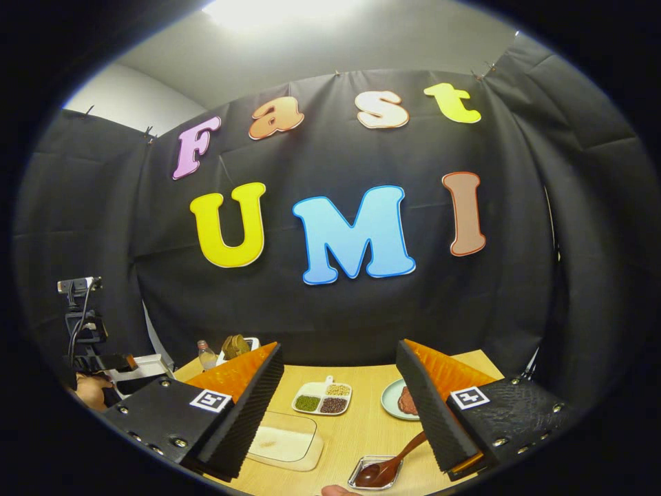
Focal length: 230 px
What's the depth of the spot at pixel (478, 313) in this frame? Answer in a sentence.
Relative to the camera, the spot at pixel (478, 313) sits at a depth of 616 millimeters.
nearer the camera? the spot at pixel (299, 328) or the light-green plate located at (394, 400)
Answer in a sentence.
Comparing how far the spot at pixel (299, 328) and the light-green plate located at (394, 400) are from the camera, the nearer is the light-green plate located at (394, 400).
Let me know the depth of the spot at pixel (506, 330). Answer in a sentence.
The range from the camera to the spot at pixel (506, 330) is 566 millimeters.
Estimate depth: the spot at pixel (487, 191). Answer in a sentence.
The spot at pixel (487, 191) is at a depth of 618 millimeters.
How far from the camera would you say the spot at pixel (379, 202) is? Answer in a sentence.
As far as I can tell, the spot at pixel (379, 202) is 678 millimeters from the camera.
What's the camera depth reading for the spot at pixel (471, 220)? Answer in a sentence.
Relative to the camera, the spot at pixel (471, 220) sits at a depth of 625 millimeters.
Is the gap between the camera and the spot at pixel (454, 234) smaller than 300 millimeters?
nope
